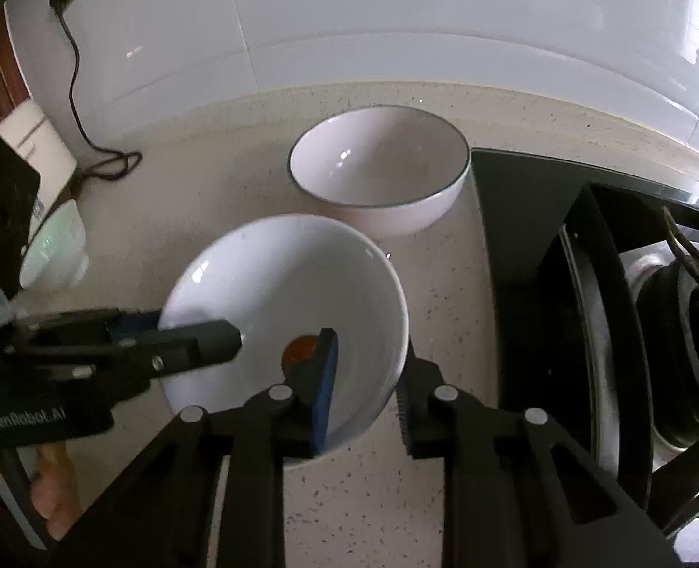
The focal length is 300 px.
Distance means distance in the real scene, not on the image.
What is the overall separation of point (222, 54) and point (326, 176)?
234 millimetres

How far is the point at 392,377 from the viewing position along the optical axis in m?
0.093

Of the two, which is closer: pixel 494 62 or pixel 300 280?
pixel 300 280

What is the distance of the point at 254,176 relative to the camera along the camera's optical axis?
0.269m

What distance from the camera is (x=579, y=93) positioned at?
21.0 centimetres

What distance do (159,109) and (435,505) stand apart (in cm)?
51.6

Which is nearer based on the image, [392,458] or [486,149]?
[392,458]

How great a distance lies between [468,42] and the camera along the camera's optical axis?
0.680ft

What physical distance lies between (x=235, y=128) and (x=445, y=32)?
275 mm

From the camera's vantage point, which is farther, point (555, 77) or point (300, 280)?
point (555, 77)

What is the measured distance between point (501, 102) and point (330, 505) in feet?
1.281

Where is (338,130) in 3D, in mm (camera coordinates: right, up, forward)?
(-9, 112, 196)

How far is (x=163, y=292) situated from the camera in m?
0.207

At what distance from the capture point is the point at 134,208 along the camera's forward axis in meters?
0.275

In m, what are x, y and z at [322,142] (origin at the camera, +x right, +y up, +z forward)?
(-0.020, 0.100, 0.193)

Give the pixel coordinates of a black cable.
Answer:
[73,102]

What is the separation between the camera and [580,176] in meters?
0.221

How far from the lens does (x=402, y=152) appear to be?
20.2 cm
